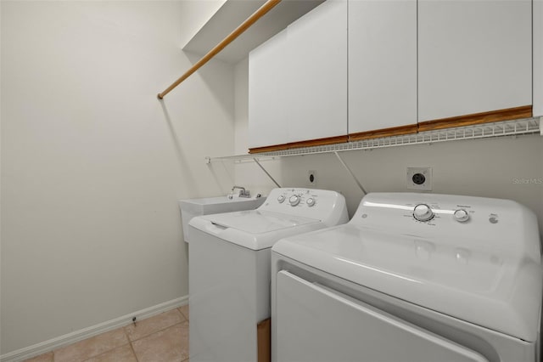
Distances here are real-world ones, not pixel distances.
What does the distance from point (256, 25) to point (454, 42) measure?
1539 millimetres

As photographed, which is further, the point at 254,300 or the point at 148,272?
the point at 148,272

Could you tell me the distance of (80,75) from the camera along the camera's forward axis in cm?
180

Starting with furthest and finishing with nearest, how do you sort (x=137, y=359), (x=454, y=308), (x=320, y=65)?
(x=137, y=359) → (x=320, y=65) → (x=454, y=308)

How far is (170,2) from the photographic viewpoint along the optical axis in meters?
2.23

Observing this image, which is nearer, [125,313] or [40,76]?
[40,76]

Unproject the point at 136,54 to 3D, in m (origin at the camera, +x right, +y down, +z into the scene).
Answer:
(-1.14, -1.06, 2.06)

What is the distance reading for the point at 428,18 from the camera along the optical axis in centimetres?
92

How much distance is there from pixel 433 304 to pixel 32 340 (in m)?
2.40

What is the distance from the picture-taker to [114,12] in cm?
195

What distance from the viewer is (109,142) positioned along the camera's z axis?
6.34 ft

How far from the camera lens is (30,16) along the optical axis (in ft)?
5.35

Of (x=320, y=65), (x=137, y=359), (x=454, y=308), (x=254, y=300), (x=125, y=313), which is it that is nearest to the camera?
(x=454, y=308)

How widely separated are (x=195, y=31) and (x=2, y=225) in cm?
195

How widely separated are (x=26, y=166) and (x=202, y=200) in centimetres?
120

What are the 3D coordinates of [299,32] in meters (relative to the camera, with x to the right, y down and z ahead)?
(0.16, -0.87, 1.43)

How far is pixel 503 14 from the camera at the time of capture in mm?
762

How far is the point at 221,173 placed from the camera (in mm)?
2604

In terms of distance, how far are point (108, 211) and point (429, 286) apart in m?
2.16

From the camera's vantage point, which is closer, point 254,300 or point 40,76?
point 254,300

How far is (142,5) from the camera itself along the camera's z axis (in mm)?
2080

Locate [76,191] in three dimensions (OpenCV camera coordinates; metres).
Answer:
(-1.44, 0.08, 1.80)

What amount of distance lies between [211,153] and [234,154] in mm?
271
